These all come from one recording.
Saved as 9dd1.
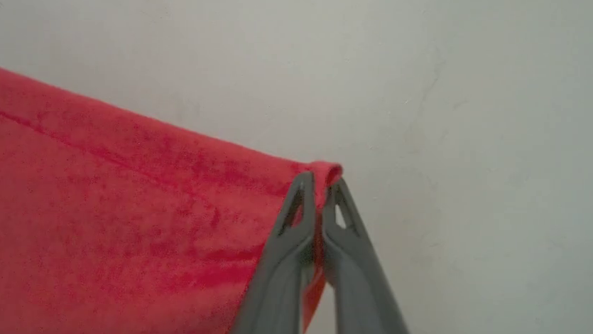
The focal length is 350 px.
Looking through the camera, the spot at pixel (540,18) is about 26.7 cm away.
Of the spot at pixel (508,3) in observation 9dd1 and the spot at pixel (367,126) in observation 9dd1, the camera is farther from the spot at pixel (367,126) in observation 9dd1.
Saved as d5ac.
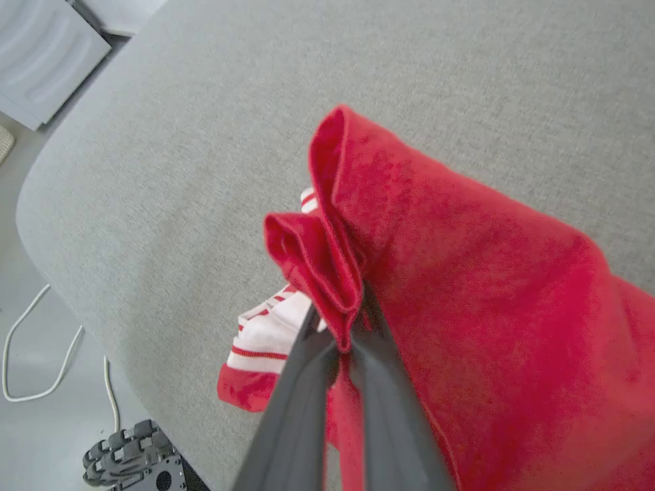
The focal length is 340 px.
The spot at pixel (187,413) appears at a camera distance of 21.6 cm.
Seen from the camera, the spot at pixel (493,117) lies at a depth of 20.6 cm.
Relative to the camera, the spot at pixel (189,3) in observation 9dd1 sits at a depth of 32.2 cm.
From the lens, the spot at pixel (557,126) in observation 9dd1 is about 30.0 cm away.
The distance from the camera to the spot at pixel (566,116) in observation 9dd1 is 29.5 cm.
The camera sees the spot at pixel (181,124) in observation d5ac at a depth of 32.0 cm.
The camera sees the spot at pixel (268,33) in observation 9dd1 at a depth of 32.2 cm.
